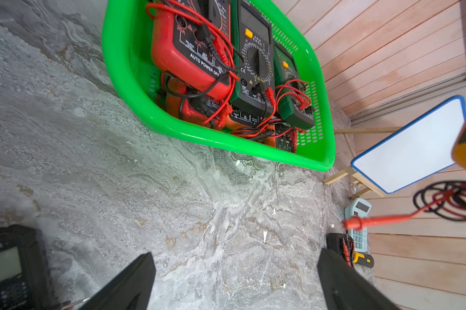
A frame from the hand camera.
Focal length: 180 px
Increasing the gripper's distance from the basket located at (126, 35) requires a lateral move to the right.
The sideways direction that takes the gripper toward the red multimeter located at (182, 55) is left.
